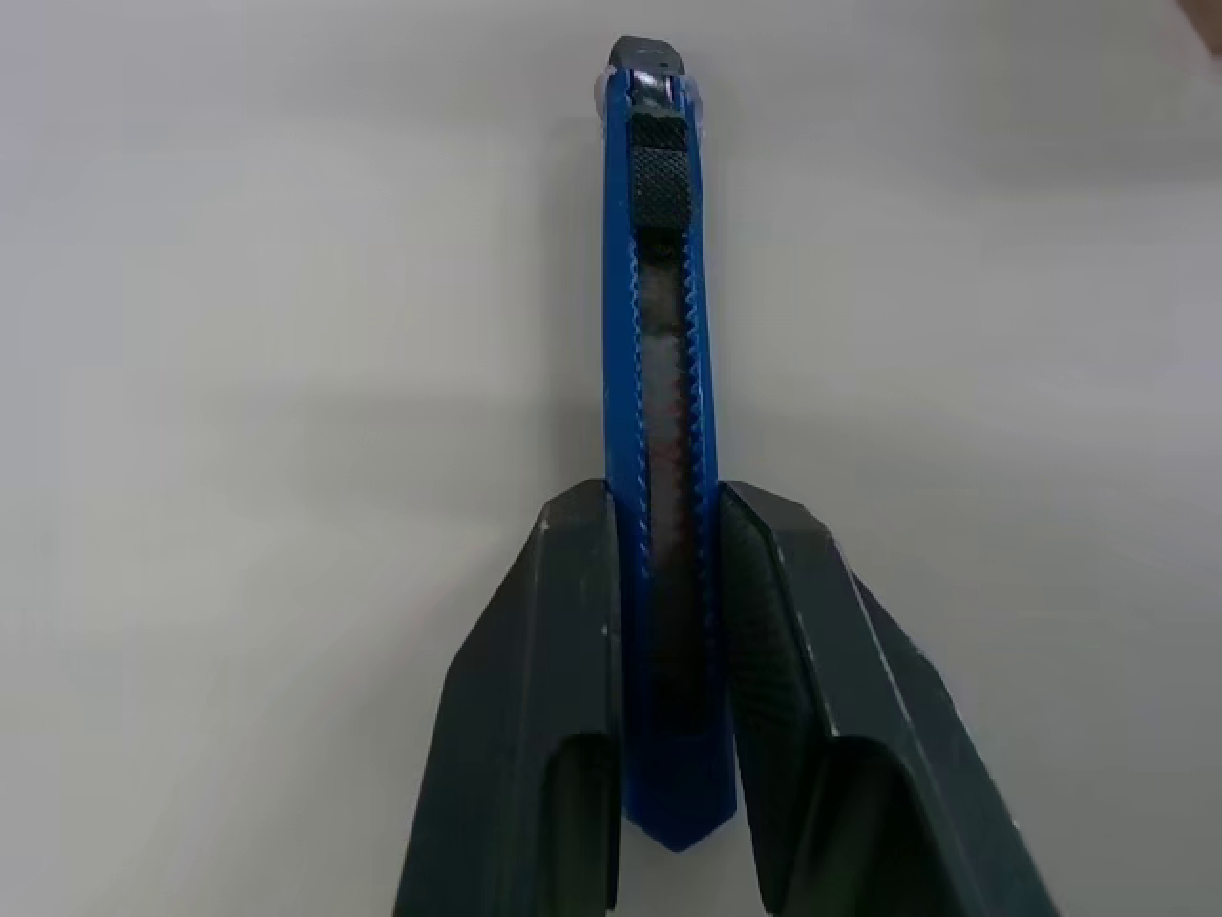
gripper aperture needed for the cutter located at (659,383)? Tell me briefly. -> A gripper closing on the cutter located at (659,383) needs an opening of about 1.4 centimetres.
